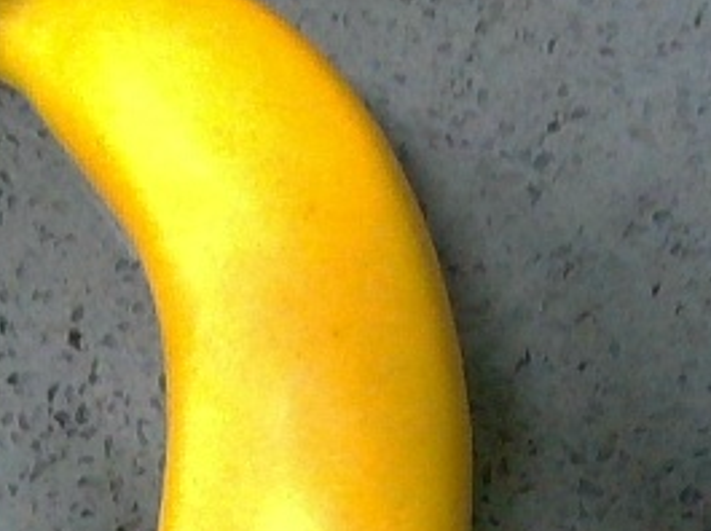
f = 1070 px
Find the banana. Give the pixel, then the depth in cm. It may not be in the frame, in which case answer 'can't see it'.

column 288, row 470, 11.6 cm

